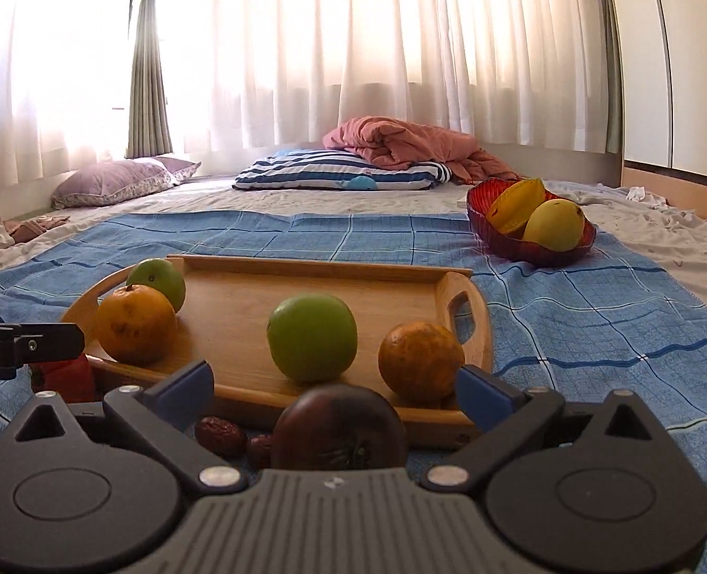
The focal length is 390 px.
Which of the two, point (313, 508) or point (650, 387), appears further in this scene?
point (650, 387)

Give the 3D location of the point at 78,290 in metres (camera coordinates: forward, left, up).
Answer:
(0.403, 0.343, -0.008)

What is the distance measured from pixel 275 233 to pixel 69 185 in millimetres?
1157

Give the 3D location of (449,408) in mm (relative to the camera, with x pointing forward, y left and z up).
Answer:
(220, -57, -72)

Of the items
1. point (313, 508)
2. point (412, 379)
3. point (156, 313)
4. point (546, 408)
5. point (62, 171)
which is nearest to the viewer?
point (313, 508)

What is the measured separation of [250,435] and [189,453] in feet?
0.536

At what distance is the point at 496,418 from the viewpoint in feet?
0.322

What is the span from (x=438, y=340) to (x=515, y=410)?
0.133 m

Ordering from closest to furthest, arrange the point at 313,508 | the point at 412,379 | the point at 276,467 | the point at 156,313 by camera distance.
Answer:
the point at 313,508
the point at 276,467
the point at 412,379
the point at 156,313

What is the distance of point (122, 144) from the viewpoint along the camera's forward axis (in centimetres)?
152.8

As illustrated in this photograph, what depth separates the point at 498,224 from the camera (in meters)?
0.558

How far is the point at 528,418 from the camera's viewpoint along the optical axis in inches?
2.98

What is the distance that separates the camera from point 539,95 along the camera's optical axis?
1.485m

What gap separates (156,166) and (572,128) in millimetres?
1888

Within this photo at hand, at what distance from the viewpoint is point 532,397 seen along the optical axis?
8.6 centimetres

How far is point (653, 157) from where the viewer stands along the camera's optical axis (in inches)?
44.11

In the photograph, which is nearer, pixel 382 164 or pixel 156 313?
pixel 156 313

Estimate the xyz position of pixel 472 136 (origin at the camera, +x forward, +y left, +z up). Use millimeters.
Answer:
(1482, -500, 614)

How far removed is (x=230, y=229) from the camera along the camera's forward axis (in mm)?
668

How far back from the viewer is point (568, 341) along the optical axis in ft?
0.987

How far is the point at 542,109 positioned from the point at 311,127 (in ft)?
3.524

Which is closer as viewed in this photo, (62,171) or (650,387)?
(650,387)

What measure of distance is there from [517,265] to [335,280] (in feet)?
0.802
